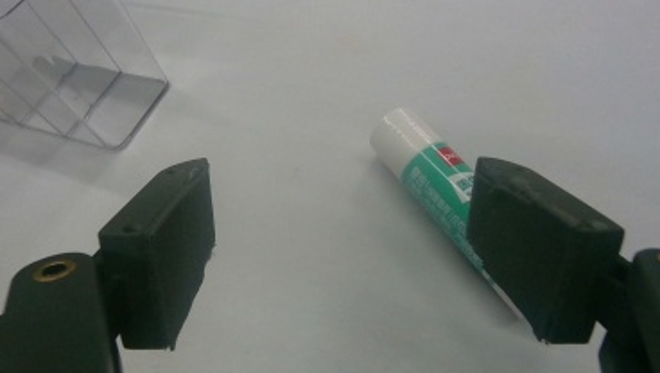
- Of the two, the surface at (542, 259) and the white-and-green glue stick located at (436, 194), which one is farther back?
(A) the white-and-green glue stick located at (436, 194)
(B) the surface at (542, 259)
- A
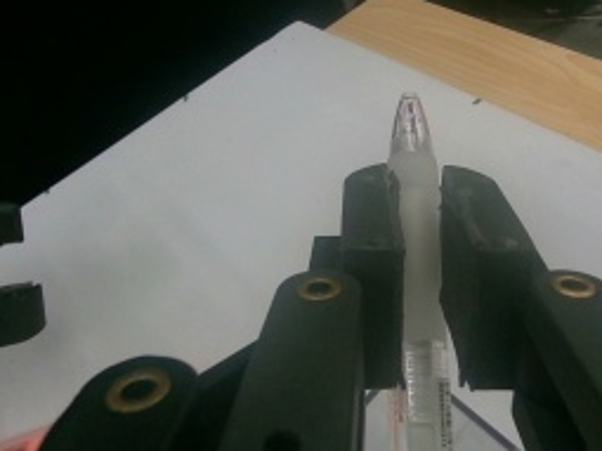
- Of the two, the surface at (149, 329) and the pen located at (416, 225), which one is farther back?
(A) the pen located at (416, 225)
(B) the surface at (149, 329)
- B
